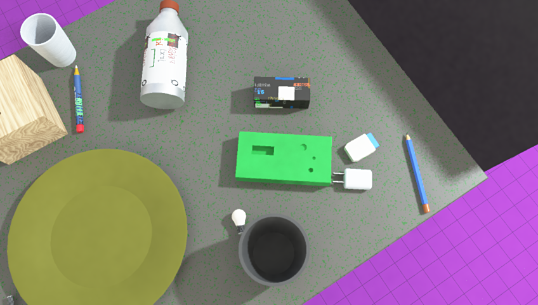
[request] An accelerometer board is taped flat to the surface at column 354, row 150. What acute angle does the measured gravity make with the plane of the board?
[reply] 88 deg
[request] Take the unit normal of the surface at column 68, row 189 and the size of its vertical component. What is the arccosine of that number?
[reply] 18 deg
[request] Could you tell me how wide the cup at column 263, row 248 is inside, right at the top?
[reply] 81 mm
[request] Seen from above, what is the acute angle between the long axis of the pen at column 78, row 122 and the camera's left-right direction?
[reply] 80 deg
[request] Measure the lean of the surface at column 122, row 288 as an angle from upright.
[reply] 72 deg
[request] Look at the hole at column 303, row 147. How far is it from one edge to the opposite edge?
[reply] 11 mm
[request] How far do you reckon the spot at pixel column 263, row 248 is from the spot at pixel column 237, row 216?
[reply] 59 mm
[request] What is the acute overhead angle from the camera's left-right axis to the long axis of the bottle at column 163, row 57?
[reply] 90 deg
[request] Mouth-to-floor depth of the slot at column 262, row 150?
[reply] 12 mm
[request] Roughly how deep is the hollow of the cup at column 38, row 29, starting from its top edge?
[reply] 74 mm
